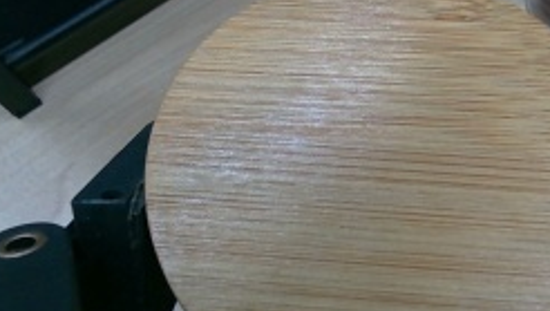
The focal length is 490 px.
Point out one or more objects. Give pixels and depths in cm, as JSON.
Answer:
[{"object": "round wooden lid", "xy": [394, 182], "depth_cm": 7.0}]

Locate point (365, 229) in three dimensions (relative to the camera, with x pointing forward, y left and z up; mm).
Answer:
(68, -13, -10)

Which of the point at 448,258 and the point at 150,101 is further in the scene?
the point at 150,101

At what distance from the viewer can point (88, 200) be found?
7.7cm

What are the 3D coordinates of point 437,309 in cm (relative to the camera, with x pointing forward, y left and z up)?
(6.4, -2.2, -2.1)

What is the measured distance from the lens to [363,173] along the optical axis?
71mm

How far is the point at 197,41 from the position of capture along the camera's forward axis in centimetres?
18.8

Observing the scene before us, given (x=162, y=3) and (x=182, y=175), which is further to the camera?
(x=162, y=3)

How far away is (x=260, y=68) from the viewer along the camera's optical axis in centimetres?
8.0

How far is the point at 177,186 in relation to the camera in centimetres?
7.4

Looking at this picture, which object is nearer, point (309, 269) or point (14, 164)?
point (309, 269)

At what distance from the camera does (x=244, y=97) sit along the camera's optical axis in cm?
7.8

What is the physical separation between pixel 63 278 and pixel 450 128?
0.058 meters

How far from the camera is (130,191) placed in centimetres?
7.9

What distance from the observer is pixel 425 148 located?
72 mm

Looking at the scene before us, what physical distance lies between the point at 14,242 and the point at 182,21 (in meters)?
0.135

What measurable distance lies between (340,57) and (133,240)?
0.043 m
